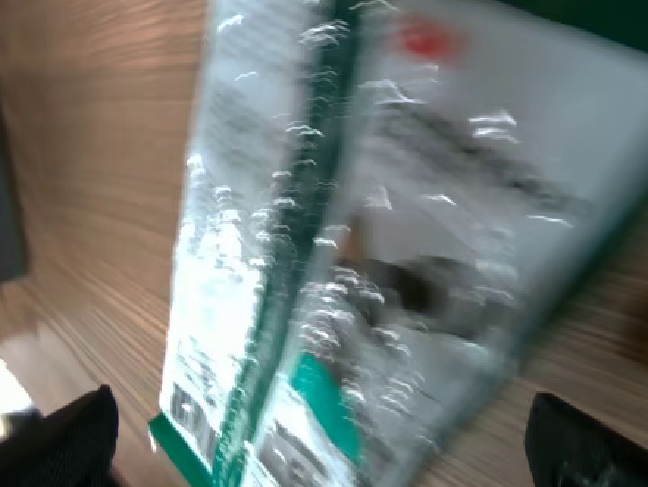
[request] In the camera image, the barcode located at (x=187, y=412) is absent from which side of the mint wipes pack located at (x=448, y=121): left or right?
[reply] Right.
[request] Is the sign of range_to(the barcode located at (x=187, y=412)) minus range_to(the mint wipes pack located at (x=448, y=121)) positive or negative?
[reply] Positive.
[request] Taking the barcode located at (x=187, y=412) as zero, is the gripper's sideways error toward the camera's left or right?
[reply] Right.
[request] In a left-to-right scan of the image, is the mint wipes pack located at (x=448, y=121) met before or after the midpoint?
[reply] After.
